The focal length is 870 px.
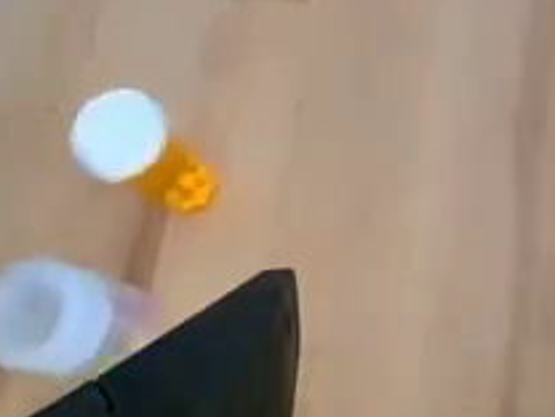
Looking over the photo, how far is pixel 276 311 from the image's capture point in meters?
0.094

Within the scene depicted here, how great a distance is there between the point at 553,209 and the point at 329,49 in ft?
0.336

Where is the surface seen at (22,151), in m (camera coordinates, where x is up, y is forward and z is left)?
(0.022, 0.344, 0.093)

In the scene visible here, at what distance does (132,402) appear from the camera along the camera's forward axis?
0.074 metres

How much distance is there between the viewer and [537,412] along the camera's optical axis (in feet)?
0.893

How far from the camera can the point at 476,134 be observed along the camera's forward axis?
0.983 ft

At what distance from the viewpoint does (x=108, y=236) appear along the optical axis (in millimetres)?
326

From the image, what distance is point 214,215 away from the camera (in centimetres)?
31.8

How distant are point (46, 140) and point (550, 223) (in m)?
0.189

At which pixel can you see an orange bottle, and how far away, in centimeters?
(140,148), 26.5 centimeters

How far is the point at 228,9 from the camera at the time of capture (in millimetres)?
337

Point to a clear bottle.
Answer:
(49, 314)

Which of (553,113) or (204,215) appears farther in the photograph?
(204,215)

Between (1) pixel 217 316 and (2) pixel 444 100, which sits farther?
(2) pixel 444 100

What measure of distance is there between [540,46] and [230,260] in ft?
0.442

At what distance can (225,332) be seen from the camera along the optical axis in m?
0.088

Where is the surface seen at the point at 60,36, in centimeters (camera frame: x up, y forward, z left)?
(6.8, 35.3, 8.3)

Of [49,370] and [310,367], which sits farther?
[310,367]
